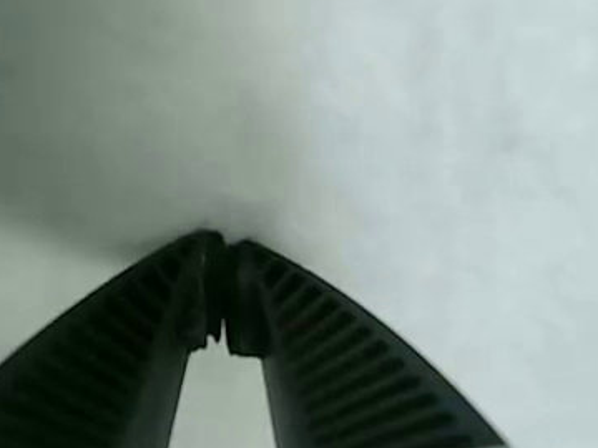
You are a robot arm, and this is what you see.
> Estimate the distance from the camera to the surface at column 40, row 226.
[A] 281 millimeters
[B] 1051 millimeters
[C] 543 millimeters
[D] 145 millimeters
D
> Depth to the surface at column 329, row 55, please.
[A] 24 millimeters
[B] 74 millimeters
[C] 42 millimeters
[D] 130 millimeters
D
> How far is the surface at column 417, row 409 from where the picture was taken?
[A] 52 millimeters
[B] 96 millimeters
B
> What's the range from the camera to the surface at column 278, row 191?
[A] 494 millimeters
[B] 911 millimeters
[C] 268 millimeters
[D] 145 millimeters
D
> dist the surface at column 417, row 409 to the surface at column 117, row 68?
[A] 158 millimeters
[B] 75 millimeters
B
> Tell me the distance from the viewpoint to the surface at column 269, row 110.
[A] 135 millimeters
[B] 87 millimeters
A
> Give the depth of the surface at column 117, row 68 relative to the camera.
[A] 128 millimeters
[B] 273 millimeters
A
